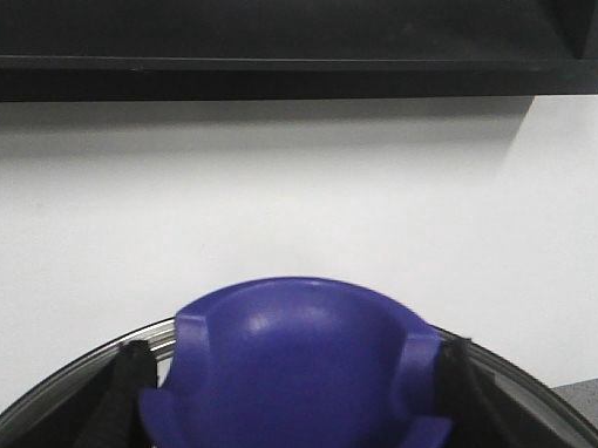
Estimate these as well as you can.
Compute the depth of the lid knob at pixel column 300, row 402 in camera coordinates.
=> 119 mm.
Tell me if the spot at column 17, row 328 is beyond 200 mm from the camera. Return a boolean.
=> True
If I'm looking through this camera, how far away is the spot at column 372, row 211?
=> 449 mm.
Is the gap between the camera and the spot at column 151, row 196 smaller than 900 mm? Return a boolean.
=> True
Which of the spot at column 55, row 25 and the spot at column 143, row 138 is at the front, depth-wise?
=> The spot at column 55, row 25.
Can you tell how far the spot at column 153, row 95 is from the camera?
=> 303 mm.
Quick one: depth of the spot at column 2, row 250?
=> 364 mm.
